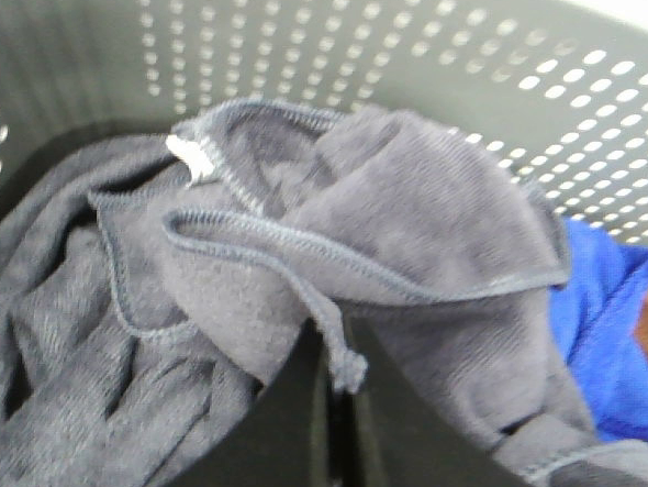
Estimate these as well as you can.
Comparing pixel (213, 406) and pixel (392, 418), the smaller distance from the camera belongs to pixel (392, 418).
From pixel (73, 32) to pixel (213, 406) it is 13.7 cm.
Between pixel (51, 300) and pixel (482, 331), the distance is 13.9 cm.
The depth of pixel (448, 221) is 17.1 cm.
